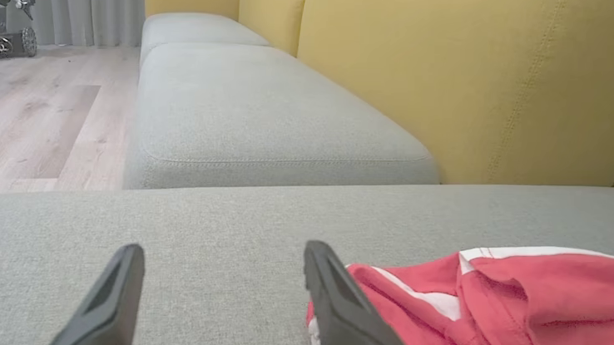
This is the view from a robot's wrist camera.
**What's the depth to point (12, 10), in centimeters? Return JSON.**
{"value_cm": 274.7}

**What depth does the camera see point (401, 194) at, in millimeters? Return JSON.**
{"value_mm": 530}

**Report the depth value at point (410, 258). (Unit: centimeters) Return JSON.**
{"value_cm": 38.4}

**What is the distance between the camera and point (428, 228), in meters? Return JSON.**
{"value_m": 0.445}

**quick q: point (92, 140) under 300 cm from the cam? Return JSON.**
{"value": true}

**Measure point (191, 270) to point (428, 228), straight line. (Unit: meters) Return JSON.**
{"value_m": 0.251}

